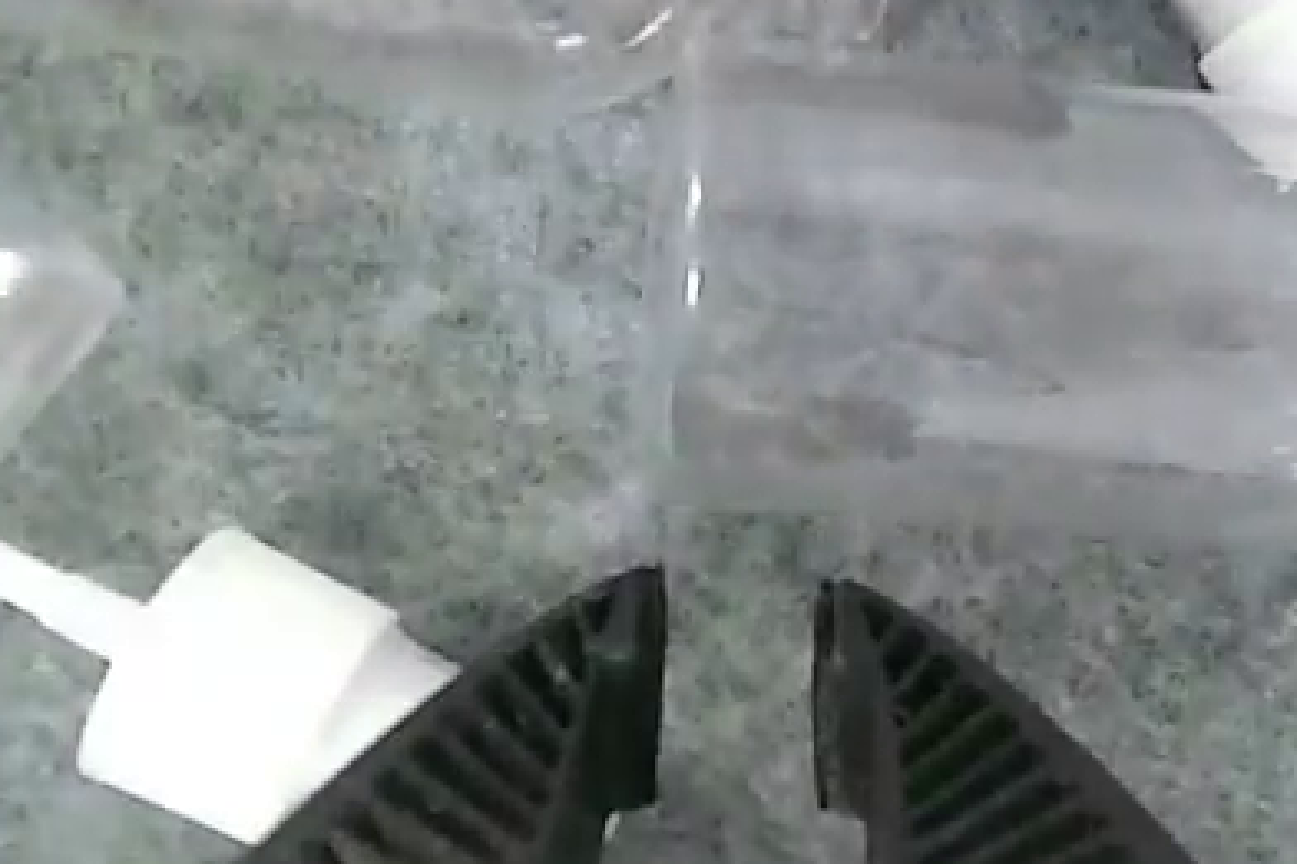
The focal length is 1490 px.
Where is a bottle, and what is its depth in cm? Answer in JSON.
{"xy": [957, 292], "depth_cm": 14.6}
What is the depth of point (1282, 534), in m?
0.16
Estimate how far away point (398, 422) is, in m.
0.14
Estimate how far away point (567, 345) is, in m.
0.15
